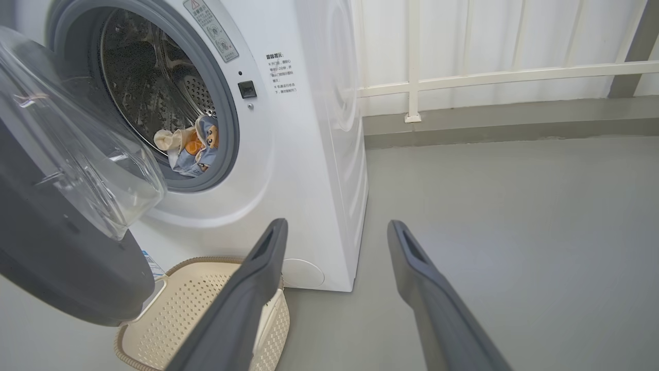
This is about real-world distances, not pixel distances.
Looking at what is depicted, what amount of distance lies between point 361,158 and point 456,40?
65.1cm

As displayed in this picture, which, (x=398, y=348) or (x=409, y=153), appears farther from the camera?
(x=409, y=153)

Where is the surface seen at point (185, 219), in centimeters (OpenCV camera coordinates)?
(-29.4, 7.4, 50.7)

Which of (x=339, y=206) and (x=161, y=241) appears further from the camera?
(x=161, y=241)

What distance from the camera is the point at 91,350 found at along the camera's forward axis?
52.7 cm

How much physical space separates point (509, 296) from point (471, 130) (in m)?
0.666

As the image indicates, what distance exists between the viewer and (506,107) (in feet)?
3.420

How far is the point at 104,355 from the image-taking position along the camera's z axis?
0.512m

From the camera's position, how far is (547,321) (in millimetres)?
408

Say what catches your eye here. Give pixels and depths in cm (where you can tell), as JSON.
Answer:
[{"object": "basket", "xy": [201, 307]}, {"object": "door", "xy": [62, 267]}, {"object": "white railing", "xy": [488, 78], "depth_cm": 92.2}, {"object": "machine", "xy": [309, 128], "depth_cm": 32.9}]

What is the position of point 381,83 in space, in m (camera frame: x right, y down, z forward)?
(0.214, -0.412, 1.025)

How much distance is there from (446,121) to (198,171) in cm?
94.6

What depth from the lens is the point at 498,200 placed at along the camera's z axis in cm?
68.3

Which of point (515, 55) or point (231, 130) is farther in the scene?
point (515, 55)

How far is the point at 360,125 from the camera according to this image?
644mm

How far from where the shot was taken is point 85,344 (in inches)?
21.36

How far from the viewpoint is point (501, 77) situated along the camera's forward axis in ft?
3.001

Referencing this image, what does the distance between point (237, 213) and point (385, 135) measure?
0.716 meters
